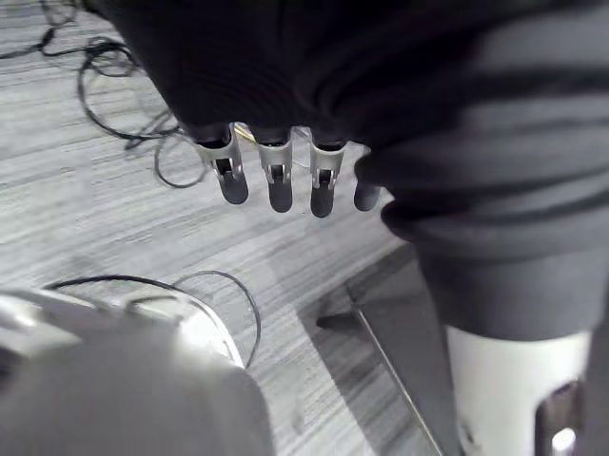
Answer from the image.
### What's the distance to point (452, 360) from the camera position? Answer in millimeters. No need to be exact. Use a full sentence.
By my estimate, point (452, 360) is 69mm from the camera.

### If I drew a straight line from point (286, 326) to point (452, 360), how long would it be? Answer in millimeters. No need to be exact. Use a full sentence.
Point (452, 360) lies at a distance from point (286, 326) of about 599mm.

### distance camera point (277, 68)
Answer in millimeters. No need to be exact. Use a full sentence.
The distance from the camera to point (277, 68) comes out to 65mm.

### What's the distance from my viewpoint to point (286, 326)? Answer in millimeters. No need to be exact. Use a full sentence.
The camera is separated from point (286, 326) by 637mm.

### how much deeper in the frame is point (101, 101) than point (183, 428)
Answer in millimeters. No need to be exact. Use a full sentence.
Behind point (183, 428), at a greater camera distance, sits point (101, 101), by 449mm.

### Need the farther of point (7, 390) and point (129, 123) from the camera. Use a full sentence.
From the camera's viewpoint, the farther of point (7, 390) and point (129, 123) is point (129, 123).

